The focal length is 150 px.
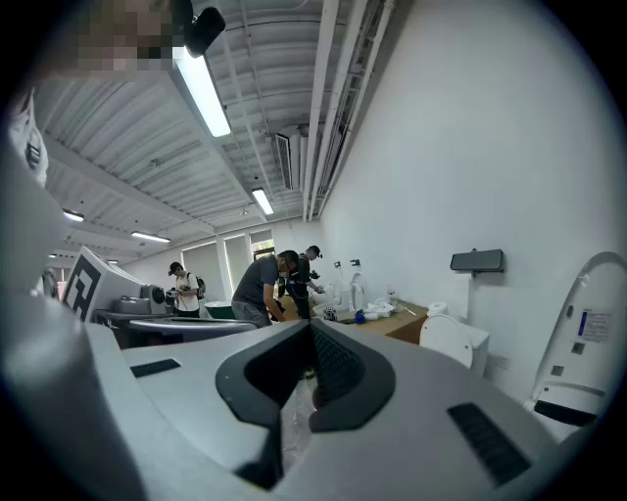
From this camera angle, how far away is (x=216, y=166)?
5.799ft

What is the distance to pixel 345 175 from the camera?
2014mm

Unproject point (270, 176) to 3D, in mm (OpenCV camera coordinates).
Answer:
(-769, -1297, 2473)

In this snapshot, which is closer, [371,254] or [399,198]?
[399,198]

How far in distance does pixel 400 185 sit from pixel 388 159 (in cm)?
26.6

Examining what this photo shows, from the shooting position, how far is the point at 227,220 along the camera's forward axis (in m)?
3.648

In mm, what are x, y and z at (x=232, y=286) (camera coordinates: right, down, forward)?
(-2325, 1099, 3894)

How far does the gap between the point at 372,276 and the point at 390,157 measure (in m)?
1.403

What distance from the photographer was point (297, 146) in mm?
1644

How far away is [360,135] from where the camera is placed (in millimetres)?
1360

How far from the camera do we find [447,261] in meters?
0.746

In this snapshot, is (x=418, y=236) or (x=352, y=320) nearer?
(x=418, y=236)

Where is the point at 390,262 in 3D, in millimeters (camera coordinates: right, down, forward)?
(786, 149, 1410)

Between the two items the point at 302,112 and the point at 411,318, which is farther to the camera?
the point at 302,112

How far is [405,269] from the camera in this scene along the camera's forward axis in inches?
46.81

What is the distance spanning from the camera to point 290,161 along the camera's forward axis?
1.910m

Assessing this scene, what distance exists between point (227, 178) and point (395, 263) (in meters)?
2.677

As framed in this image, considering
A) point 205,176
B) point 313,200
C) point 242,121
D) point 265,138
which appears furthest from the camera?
point 313,200

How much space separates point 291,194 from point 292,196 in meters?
0.122

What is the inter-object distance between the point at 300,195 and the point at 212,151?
89.52 inches

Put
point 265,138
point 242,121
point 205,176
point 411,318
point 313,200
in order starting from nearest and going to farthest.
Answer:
point 411,318, point 242,121, point 265,138, point 205,176, point 313,200

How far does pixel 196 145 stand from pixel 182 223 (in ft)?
7.176

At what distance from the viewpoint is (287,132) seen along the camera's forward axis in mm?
1477
